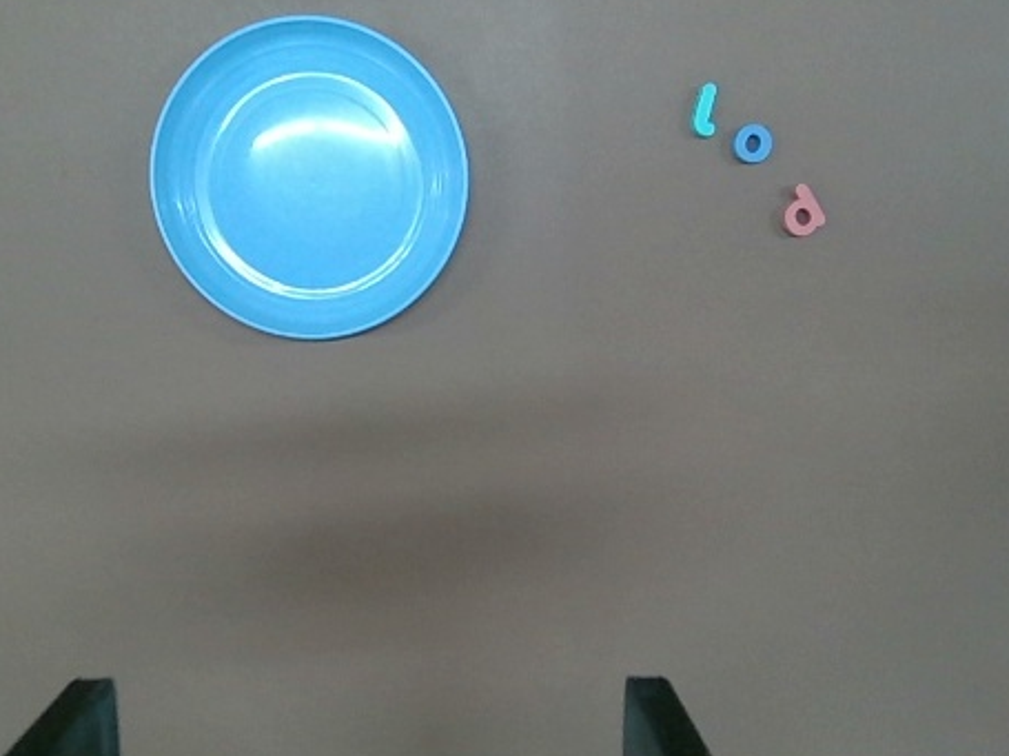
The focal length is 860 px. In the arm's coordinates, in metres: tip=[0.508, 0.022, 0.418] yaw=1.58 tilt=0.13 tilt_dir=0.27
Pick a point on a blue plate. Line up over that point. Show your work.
Blue plate: at (311, 178)
Where the gripper would land: (391, 331)
Error right in the picture ≈ -0.049 m
Error up in the picture ≈ 0.101 m
Picture right, in the arm's axes = (cos(yaw), sin(yaw)) = (cos(1.58), sin(1.58)) = (-0.009, 1.000)
Picture up, in the arm's axes = (-sin(yaw), cos(yaw)) = (-1.000, -0.009)
Move = error right * picture right + error up * picture up = -0.049 * (-0.009, 1.000) + 0.101 * (-1.000, -0.009) = (-0.101, -0.050) m
Target = tip + move = (0.508, 0.022) + (-0.101, -0.050) = (0.407, -0.028) m
Distance to move = sqrt((-0.101)^2 + (-0.050)^2) = 0.113 m
Lined up before moving (within 0.02 m)? 0.113 >= 0.02, so no
